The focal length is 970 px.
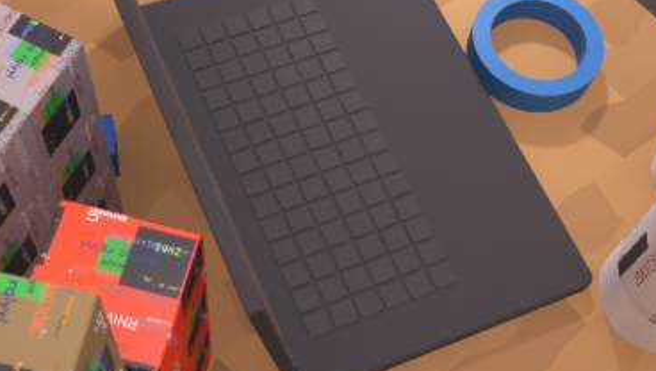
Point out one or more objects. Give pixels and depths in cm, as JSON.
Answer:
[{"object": "laptop", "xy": [343, 157], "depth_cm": 70.9}]

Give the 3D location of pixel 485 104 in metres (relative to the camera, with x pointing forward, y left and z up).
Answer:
(0.743, -0.120, 0.061)

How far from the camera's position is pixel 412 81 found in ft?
2.451

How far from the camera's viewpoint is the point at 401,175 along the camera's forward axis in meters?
0.707

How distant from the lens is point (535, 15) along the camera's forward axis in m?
0.795

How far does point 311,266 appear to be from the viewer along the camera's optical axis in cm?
66.7

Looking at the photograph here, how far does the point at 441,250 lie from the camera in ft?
2.234

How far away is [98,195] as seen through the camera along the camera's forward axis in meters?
0.626

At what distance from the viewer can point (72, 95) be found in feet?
1.719

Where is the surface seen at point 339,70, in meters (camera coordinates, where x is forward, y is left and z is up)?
(0.746, -0.009, 0.088)

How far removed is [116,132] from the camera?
2.355 ft
